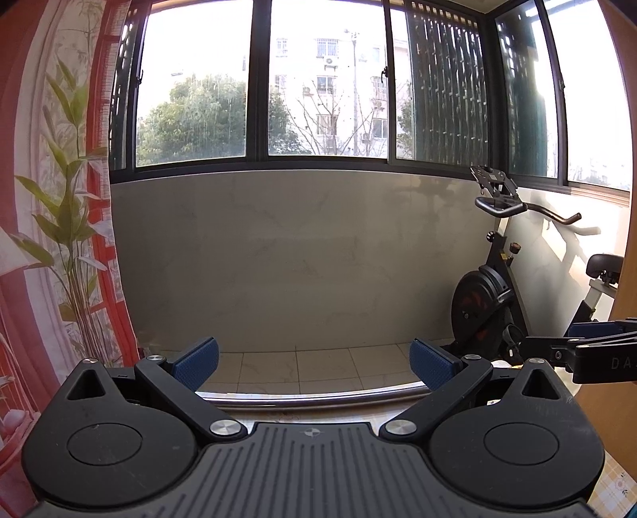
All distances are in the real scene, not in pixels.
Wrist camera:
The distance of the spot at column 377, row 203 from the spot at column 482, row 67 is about 1.3 m.
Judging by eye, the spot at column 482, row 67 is 1.4 m from the camera.
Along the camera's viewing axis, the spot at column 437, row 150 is 1.6 m out.
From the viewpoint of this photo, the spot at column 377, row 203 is 1.5 m away.
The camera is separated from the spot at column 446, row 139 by 1.6 m.
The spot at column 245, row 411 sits 0.6 m from the camera.
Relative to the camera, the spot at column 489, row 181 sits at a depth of 1.2 m.
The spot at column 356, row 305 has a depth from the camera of 1.6 m.
